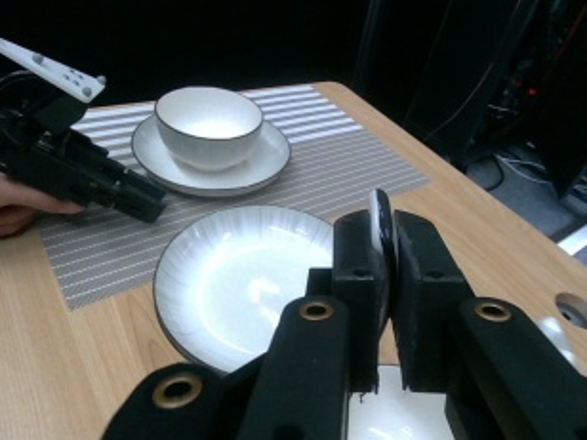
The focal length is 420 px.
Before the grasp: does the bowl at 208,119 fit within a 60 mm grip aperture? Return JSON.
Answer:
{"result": false}
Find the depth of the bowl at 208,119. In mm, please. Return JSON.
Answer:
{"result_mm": 498}
